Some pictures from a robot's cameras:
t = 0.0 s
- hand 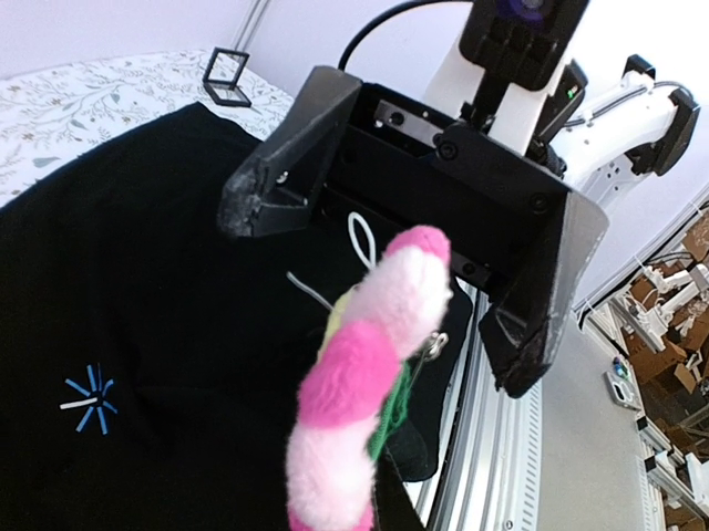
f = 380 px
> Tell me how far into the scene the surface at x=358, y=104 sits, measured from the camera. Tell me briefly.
Close to 14.9 cm.
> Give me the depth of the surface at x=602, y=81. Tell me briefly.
55.8 cm or so.
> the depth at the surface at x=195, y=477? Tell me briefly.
The surface at x=195, y=477 sits about 20.7 cm away.
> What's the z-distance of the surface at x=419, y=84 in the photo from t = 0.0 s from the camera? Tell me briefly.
It's 69.7 cm away.
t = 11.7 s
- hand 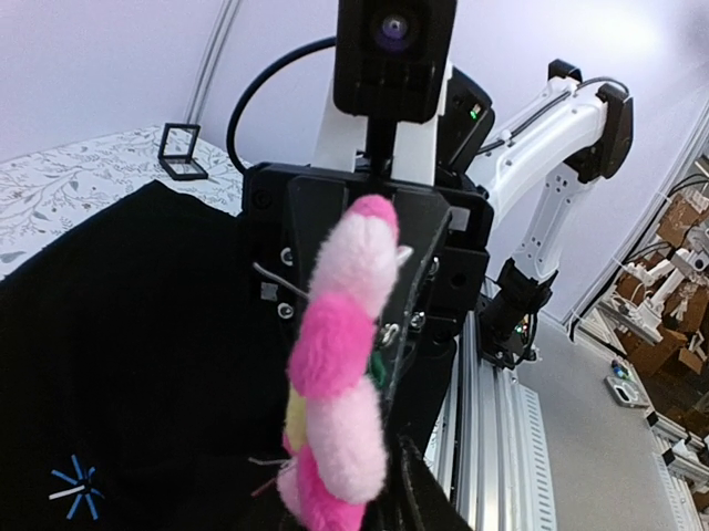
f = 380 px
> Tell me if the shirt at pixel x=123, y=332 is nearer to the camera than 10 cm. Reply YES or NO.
NO.
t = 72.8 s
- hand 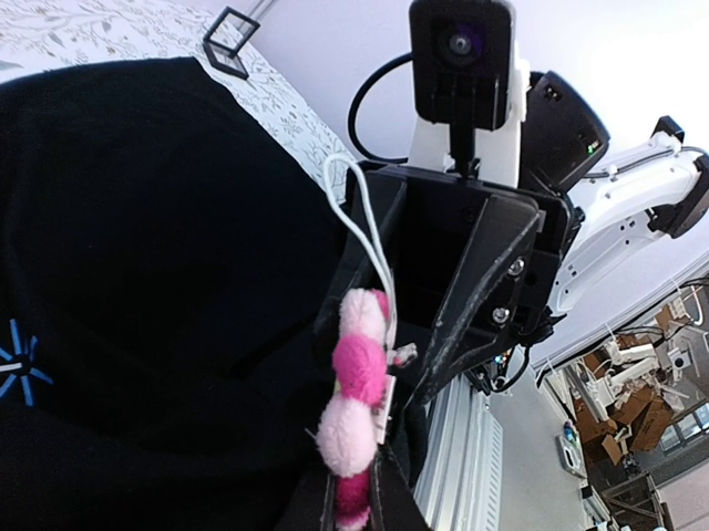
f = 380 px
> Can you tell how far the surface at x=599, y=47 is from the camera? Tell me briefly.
Roughly 52.0 cm from the viewpoint.
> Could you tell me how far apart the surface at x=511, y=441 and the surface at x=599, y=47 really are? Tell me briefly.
Best guess: 70.4 cm.
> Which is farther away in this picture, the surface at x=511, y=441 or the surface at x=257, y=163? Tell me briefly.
I'd go with the surface at x=511, y=441.
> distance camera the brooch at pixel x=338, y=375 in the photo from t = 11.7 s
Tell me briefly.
Looks like 4.7 cm.
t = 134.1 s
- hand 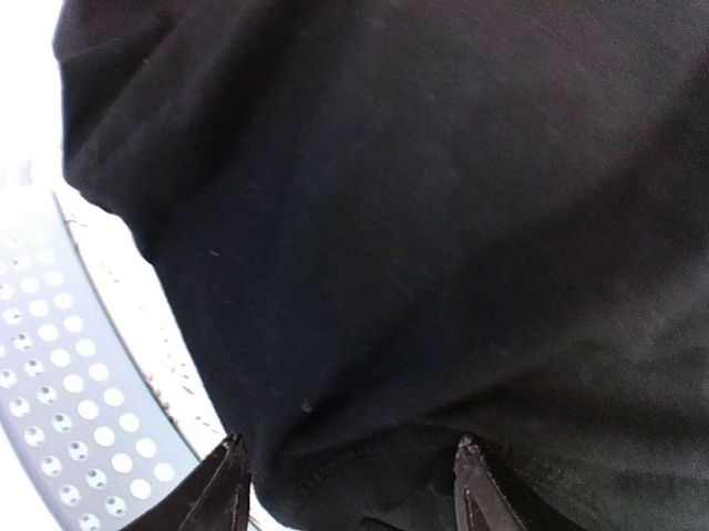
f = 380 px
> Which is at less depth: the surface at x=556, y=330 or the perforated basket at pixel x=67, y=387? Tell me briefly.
I'd say the surface at x=556, y=330.
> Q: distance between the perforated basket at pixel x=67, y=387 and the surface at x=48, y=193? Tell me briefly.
roughly 13.0 cm
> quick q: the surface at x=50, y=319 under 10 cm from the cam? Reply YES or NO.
NO.
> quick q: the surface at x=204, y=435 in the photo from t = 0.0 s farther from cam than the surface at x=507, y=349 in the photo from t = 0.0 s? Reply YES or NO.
YES.
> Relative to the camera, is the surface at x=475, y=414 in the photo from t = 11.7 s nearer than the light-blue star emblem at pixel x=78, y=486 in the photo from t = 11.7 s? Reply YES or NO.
NO.
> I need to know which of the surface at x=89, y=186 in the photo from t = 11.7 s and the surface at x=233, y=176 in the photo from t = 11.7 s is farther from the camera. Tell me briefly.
Probably the surface at x=233, y=176 in the photo from t = 11.7 s.
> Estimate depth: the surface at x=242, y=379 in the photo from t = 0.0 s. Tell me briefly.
Roughly 27.9 cm from the viewpoint.
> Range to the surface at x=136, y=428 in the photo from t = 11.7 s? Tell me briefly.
Depth: 23.6 cm.
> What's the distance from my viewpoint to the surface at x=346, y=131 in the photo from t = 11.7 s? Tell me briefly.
14.2 cm or so.
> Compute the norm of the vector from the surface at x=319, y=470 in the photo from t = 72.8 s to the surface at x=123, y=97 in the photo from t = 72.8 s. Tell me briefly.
I'd say 36.5 cm.
